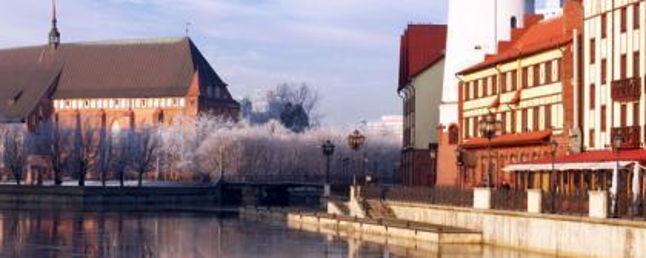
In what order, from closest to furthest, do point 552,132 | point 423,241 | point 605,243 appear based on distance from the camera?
1. point 605,243
2. point 423,241
3. point 552,132

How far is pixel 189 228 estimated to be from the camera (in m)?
75.7

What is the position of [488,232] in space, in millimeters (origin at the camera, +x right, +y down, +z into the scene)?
(6484, 4076, 57155)

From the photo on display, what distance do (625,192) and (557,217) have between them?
215 inches

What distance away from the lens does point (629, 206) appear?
4666 cm

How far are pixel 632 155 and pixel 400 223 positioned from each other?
551 inches

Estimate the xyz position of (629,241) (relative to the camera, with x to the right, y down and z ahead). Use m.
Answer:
(9.26, 3.41, 44.17)

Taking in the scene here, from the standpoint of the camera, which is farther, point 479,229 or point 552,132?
point 552,132

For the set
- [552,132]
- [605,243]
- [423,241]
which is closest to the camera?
[605,243]

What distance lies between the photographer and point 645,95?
59.1 meters

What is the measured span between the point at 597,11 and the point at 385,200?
64.2ft

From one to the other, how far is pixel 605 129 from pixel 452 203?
24.1ft

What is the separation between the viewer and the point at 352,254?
5266cm

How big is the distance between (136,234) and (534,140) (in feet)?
66.3

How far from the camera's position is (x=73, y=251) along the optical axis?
175 feet

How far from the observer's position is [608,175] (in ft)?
198

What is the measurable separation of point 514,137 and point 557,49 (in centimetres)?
787

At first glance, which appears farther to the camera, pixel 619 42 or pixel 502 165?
pixel 502 165

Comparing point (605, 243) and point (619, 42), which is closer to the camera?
point (605, 243)

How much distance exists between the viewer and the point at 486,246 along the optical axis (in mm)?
56463

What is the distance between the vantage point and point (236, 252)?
176 feet

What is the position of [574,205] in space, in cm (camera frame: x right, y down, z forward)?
(877, 266, 5097)

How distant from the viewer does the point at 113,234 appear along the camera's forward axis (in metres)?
67.6
